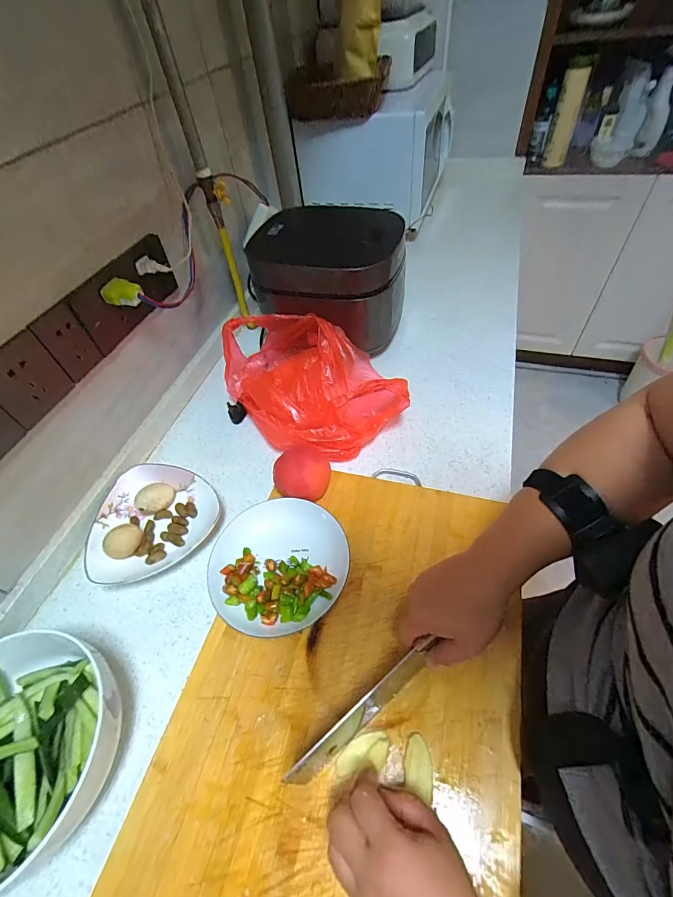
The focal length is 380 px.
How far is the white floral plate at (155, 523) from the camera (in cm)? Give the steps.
Opposite edges: (92, 524), (216, 524)
Actual size ~ 18.3 cm
Apparent size = 216 - 92 = 124 px
Depth = focal length * actual size / apparent size = 380 * 18.3 / 124 = 56.1 cm
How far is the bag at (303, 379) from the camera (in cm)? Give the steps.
Opposite edges: (226, 388), (408, 388)
Actual size ~ 31.1 cm
Apparent size = 408 - 226 = 182 px
Depth = focal length * actual size / apparent size = 380 * 31.1 / 182 = 64.9 cm
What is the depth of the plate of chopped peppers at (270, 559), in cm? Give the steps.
Opposite edges: (207, 567), (349, 567)
Actual size ~ 18.0 cm
Apparent size = 349 - 207 = 142 px
Depth = focal length * actual size / apparent size = 380 * 18.0 / 142 = 48.2 cm
